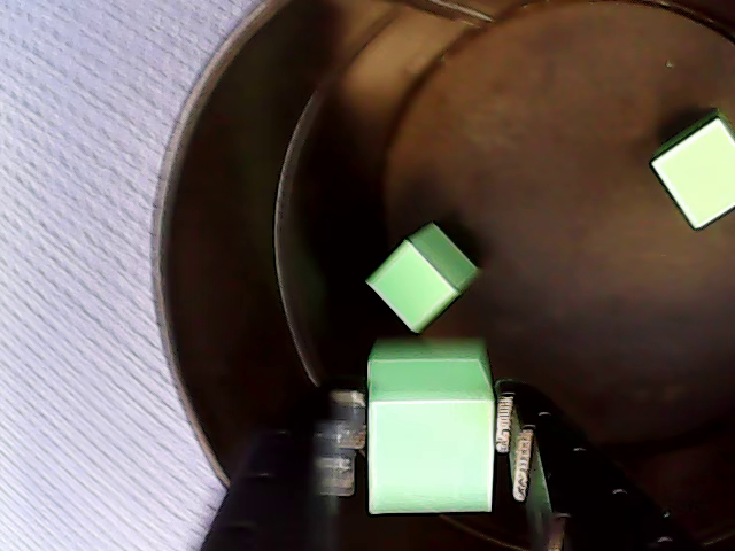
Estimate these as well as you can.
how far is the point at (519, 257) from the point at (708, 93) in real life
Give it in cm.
They're about 8 cm apart.

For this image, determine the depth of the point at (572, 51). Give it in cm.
Maybe 17 cm.

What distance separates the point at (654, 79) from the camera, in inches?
I'd estimate 7 in.

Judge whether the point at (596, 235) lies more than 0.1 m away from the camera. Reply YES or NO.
YES

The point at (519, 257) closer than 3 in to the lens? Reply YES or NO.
NO

